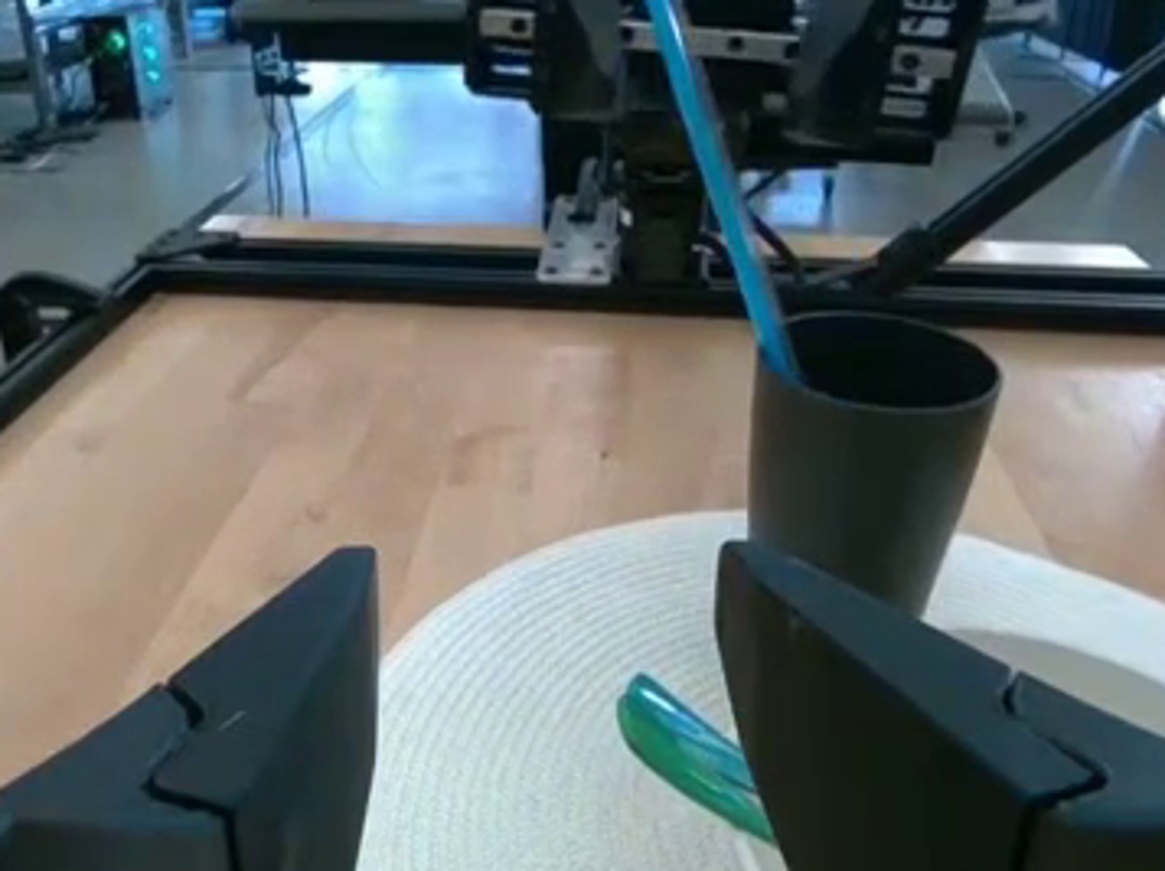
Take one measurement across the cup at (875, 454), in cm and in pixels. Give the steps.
Physical size ≈ 6.8 cm
Edges: (753, 414), (967, 485)
Size in the image = sqrt((967 - 753)^2 + (485 - 414)^2) = 225 px
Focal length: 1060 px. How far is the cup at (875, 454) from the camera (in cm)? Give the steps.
Depth = focal length * physical size / size in the image = 1060 * 6.8 / 225 = 32.0 cm
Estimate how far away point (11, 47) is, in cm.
470.2
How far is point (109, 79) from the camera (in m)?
4.943
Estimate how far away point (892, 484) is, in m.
0.325
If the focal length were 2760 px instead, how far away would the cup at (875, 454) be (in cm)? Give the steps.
Depth = focal length * physical size / size in the image = 2760 * 6.8 / 225 = 83.4 cm
